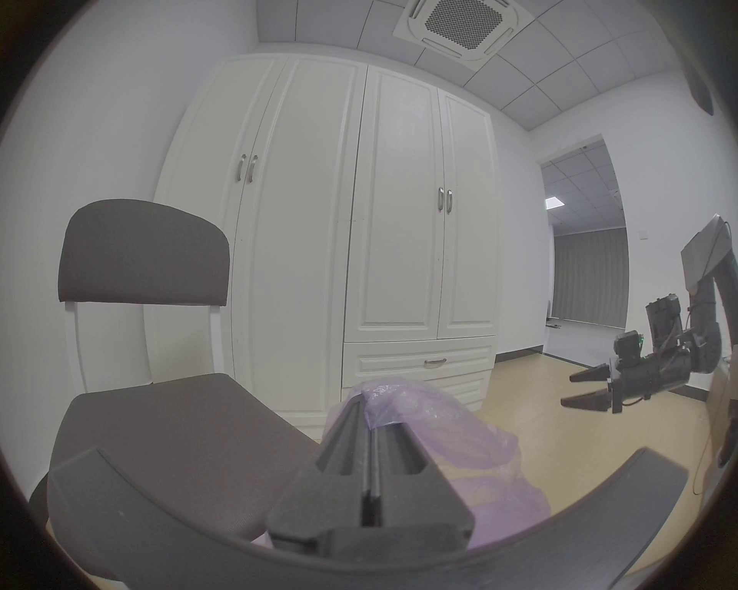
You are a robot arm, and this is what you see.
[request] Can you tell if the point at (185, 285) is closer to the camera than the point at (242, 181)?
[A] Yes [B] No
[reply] [A]
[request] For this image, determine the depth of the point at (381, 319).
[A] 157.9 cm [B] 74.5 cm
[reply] [B]
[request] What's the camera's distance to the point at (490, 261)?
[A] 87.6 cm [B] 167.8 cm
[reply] [A]
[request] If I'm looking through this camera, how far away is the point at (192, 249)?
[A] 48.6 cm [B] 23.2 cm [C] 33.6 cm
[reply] [C]
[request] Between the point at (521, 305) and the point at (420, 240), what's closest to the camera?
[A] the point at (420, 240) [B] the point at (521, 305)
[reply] [A]
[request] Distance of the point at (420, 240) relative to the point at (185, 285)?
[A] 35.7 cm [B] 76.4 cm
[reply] [B]
